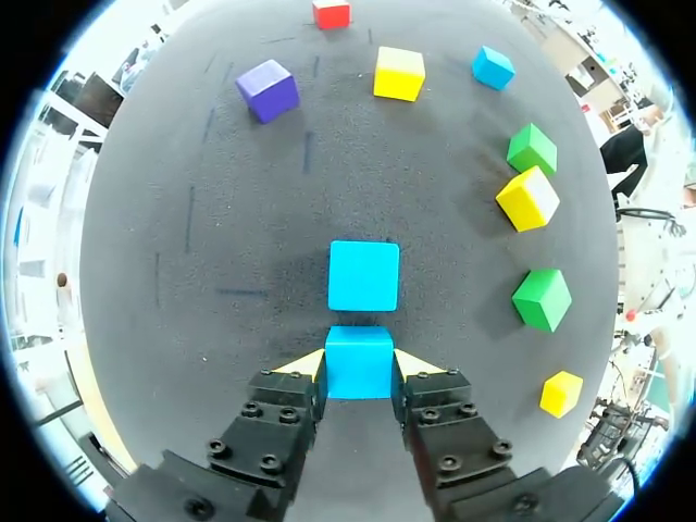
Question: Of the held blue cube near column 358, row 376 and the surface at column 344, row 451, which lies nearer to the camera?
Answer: I'd say the held blue cube near column 358, row 376.

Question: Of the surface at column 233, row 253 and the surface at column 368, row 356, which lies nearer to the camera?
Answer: I'd say the surface at column 368, row 356.

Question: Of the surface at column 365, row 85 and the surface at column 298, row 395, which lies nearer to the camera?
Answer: I'd say the surface at column 298, row 395.

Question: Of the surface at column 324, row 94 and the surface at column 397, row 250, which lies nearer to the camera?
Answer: I'd say the surface at column 397, row 250.

